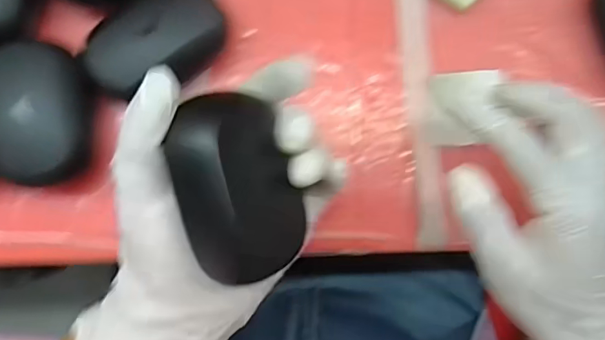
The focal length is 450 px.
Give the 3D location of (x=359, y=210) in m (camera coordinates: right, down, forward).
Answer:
(0.038, 0.026, 0.293)

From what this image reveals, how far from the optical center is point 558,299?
204mm

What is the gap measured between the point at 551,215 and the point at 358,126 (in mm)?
130

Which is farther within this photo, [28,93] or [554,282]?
[28,93]

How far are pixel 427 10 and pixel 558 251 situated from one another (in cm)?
17.4

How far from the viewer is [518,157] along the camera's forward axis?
207 millimetres

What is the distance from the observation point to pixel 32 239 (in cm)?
30.2

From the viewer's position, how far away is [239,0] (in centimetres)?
30.1

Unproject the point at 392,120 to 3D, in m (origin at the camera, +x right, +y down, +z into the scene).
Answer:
(0.060, -0.032, 0.292)

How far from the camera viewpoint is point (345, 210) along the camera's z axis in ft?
0.964

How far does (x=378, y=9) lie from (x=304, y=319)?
23.2 centimetres

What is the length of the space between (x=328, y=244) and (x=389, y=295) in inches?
6.35

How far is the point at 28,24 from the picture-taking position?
0.935 ft

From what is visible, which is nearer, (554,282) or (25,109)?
(554,282)

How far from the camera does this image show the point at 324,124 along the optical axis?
29.3 centimetres

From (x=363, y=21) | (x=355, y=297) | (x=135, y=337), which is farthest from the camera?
(x=355, y=297)

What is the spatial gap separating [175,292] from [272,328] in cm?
16.7

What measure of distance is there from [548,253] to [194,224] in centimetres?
16.0

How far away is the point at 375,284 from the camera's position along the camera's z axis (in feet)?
1.410

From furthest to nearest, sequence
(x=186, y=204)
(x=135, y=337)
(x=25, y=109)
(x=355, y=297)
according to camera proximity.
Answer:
(x=355, y=297)
(x=25, y=109)
(x=135, y=337)
(x=186, y=204)

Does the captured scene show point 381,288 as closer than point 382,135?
No

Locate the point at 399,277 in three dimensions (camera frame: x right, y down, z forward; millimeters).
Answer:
(93, 102, 428)

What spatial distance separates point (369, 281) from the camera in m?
0.431
